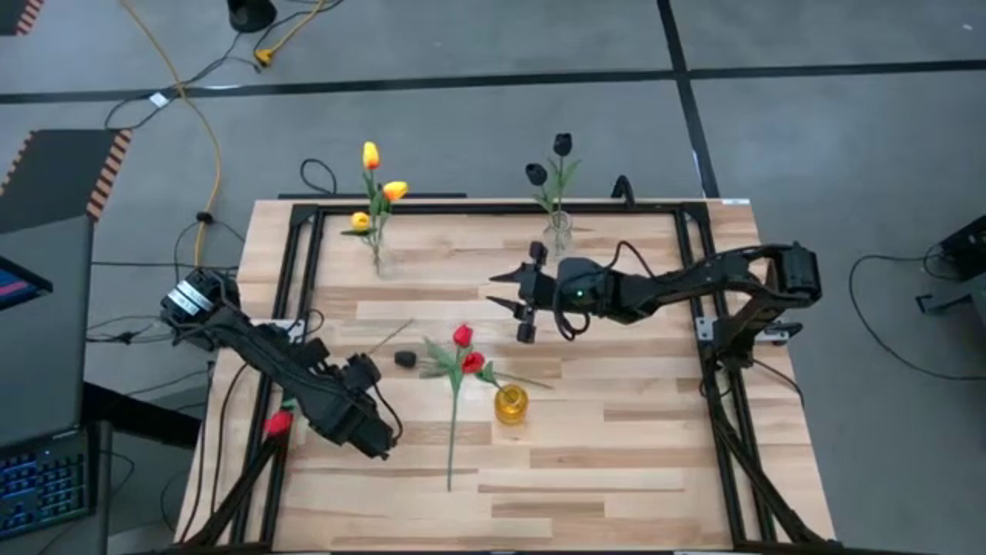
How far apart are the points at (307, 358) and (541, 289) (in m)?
0.409
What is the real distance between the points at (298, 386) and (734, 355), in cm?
74.8
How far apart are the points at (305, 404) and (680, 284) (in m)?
0.567
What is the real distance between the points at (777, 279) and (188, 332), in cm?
81.3
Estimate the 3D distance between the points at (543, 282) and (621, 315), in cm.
13.9
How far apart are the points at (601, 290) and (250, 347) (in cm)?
52.7
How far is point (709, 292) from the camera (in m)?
0.737
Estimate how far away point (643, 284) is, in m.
0.799
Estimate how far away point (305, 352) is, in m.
0.820
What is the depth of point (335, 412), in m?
0.665
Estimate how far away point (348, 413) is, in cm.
67.3
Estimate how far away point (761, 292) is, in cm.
68.6
